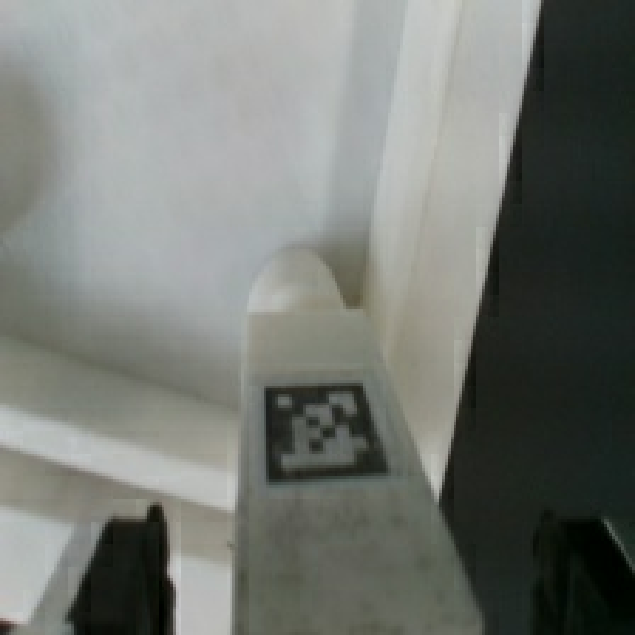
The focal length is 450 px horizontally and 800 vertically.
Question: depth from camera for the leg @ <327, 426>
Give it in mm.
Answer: Looks like 80 mm.

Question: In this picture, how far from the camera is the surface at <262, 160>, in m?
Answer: It's roughly 0.138 m from the lens.

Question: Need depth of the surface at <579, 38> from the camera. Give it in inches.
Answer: 5.7 in, roughly.

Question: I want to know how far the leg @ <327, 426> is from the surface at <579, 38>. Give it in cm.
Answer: Around 12.2 cm, point to point.

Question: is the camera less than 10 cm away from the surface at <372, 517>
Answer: yes

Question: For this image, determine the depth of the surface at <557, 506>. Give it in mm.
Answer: 172 mm from the camera.

